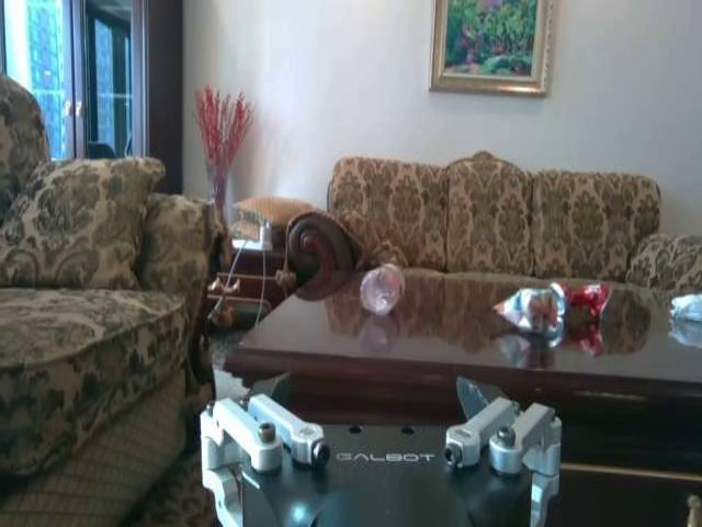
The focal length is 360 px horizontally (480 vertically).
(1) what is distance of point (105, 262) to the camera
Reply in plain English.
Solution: Along the camera's viewing axis, point (105, 262) is 101 centimeters out.
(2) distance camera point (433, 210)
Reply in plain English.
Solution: The camera is separated from point (433, 210) by 221 centimeters.
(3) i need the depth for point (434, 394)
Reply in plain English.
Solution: Point (434, 394) is at a depth of 44 centimeters.
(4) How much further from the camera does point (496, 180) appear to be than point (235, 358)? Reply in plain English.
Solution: Relative to point (235, 358), point (496, 180) is further back by 177 centimeters.
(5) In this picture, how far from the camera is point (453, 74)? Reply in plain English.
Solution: Looking through the camera, point (453, 74) is about 246 centimeters away.
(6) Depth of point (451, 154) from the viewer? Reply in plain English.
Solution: The z-distance from the camera to point (451, 154) is 249 centimeters.
